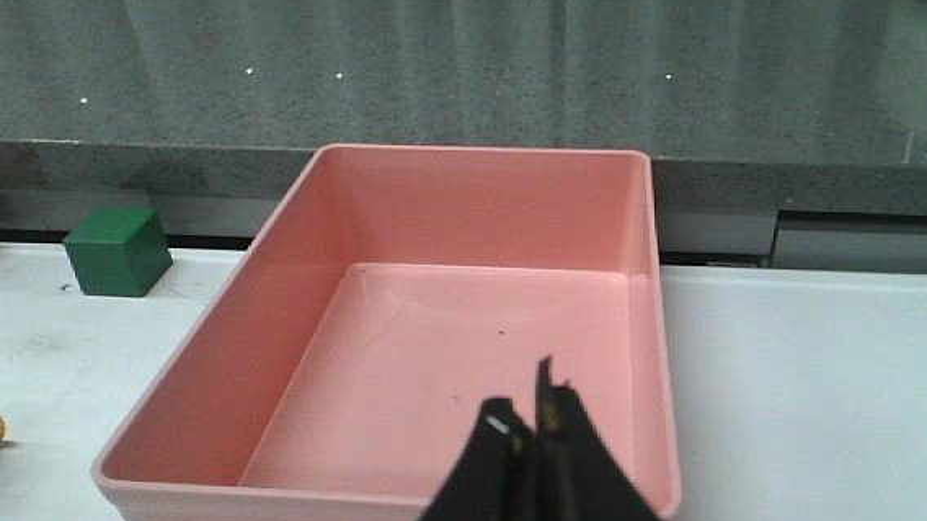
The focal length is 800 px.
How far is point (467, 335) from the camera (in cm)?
55.2
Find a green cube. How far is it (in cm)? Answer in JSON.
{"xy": [118, 250], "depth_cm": 58.2}
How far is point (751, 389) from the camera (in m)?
0.507
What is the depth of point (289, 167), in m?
0.609
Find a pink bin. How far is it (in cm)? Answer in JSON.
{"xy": [403, 291], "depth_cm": 59.7}
